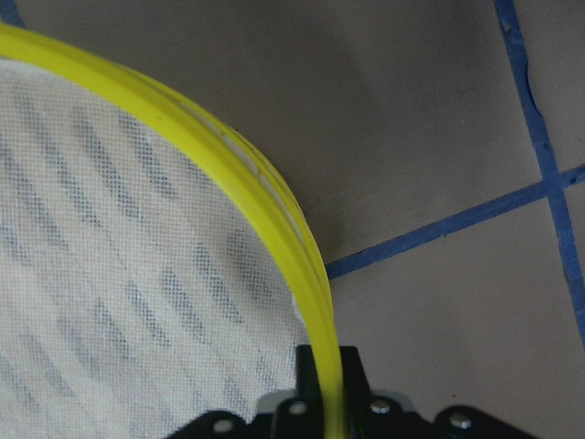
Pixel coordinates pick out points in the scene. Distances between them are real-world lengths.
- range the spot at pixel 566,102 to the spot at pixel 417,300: 13.8 centimeters
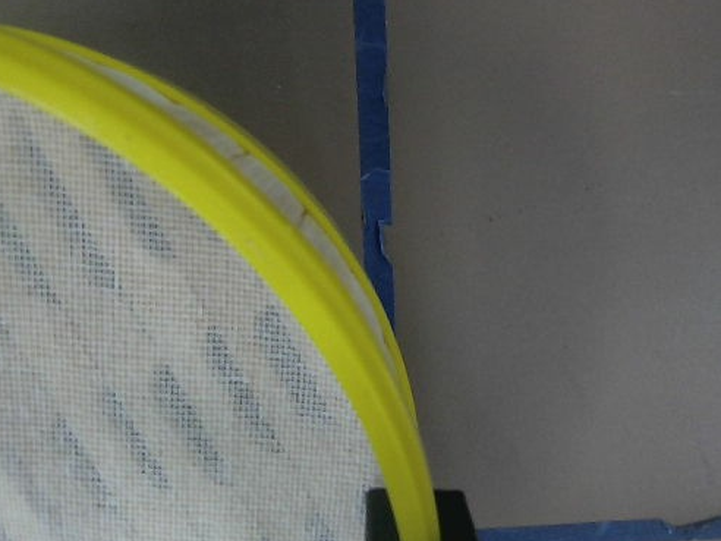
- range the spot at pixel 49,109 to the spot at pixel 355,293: 6.3 centimeters
